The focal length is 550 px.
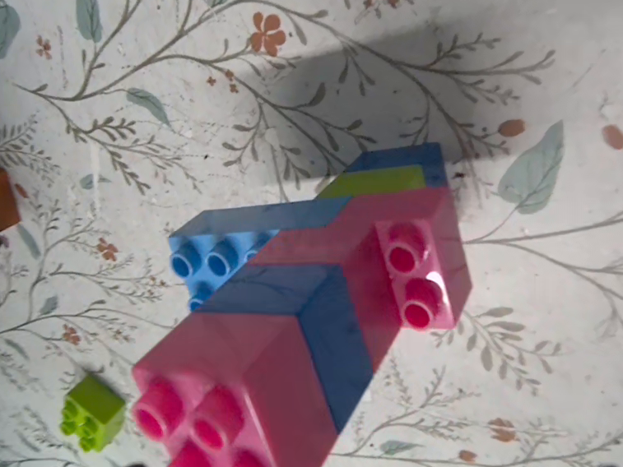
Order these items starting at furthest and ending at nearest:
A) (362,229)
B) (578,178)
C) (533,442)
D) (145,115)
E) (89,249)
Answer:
(89,249) > (145,115) > (533,442) > (578,178) > (362,229)

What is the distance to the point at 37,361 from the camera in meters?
0.413

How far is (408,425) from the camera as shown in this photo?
26.1 centimetres

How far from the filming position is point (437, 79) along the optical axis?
17.9 cm

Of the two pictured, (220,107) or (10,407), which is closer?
(220,107)

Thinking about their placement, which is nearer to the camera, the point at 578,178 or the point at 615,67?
the point at 615,67

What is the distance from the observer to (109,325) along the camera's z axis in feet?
1.140

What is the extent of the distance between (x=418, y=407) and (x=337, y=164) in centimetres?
11.2

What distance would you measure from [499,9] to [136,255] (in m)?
0.220

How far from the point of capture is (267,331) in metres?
0.118

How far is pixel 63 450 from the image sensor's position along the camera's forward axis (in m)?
0.458

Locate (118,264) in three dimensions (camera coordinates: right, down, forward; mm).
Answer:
(-102, 14, 316)

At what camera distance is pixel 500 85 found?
16.9 centimetres

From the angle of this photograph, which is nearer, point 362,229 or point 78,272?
point 362,229

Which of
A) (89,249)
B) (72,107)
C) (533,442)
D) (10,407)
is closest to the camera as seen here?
(533,442)

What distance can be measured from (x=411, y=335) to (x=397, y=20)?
12.2cm

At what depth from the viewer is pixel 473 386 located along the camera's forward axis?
231mm

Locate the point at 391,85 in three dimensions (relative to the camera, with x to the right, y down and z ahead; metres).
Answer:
(0.028, -0.049, 0.188)

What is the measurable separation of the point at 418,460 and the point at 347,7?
19.6 cm

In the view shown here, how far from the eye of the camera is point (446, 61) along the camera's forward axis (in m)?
0.174

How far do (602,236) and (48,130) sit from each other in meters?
0.261

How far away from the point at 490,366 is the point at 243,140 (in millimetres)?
133

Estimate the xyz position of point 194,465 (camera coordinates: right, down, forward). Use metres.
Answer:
(-0.023, 0.043, 0.120)
